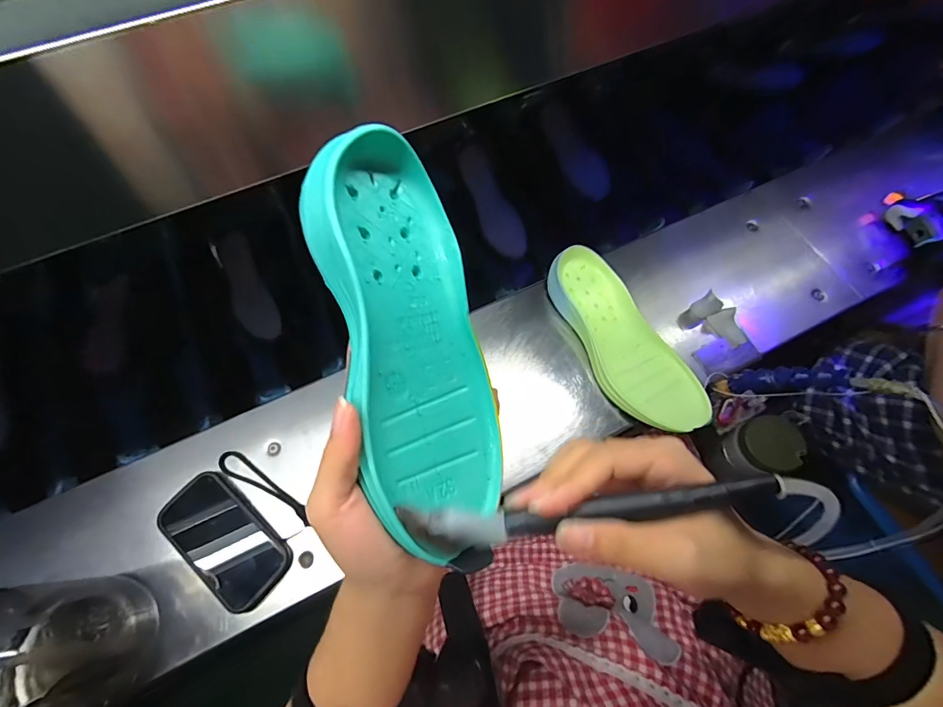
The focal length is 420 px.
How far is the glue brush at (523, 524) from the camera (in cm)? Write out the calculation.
Opposite edges: (400, 521), (778, 490)
Real size parallel to the image plane ≈ 17.5 cm
Size in pixels = sqrt((778 - 400)^2 + (521 - 490)^2) = 379 px
Distance from the camera = focal length * real size / size in pixels = 420 * 17.5 / 379 = 19.4 cm
